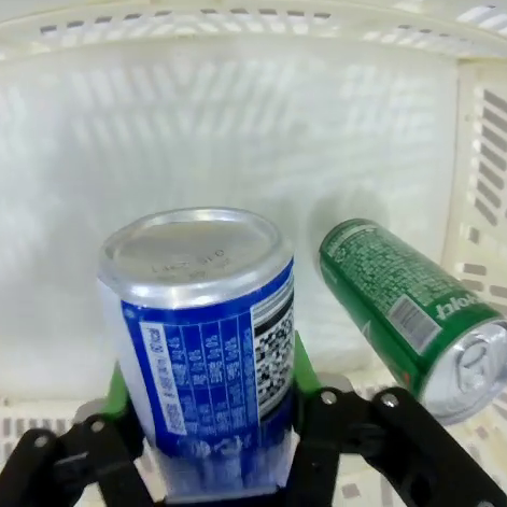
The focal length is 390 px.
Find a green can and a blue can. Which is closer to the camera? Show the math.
Green can: pixel (385, 282), depth ≈ 17.2 cm
Blue can: pixel (203, 357), depth ≈ 9.2 cm
Comparison: 9.2 < 17.2
Closer: blue can
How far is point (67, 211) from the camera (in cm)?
21.5
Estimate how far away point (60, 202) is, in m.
0.212
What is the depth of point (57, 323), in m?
0.241
